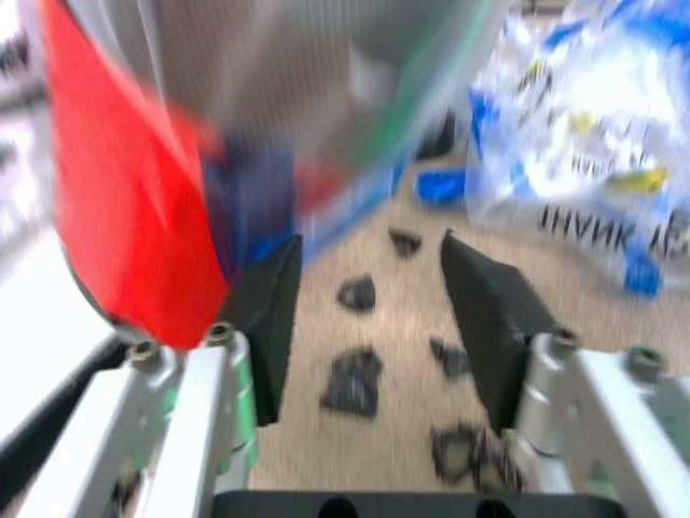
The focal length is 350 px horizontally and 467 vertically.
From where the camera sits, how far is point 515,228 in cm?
60.1

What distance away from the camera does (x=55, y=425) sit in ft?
1.339

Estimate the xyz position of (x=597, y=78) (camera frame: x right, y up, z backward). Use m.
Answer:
(0.306, 0.167, -0.423)

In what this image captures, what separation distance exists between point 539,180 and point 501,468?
1.211 ft

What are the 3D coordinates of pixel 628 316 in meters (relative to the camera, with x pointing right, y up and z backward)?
(0.382, -0.055, -0.473)

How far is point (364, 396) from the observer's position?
44.2 cm

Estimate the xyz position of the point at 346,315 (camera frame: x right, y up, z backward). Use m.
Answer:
(0.003, -0.061, -0.536)

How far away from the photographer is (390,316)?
527 mm

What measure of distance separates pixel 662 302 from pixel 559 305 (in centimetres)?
13.5

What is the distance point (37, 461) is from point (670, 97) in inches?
30.84

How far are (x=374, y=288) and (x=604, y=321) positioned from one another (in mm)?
317

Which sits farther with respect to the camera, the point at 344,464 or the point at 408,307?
the point at 408,307

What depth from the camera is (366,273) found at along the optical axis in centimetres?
59.2

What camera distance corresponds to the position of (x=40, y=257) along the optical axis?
372mm

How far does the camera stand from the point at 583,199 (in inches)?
20.90

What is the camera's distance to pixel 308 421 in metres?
0.427

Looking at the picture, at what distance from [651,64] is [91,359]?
717 mm

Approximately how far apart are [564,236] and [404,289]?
25.8cm

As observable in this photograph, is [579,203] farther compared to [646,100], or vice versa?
[579,203]

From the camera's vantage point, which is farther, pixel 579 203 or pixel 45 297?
pixel 579 203

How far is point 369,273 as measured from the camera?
59.1 centimetres
